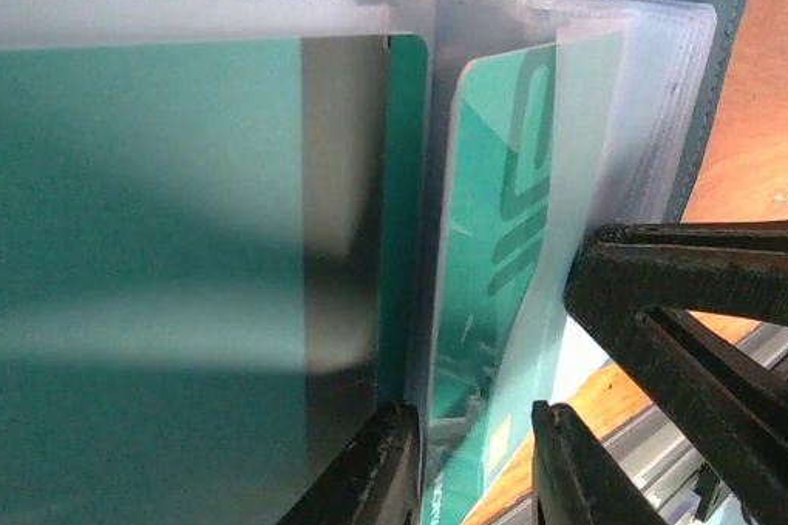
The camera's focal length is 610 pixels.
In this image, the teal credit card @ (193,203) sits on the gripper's left.
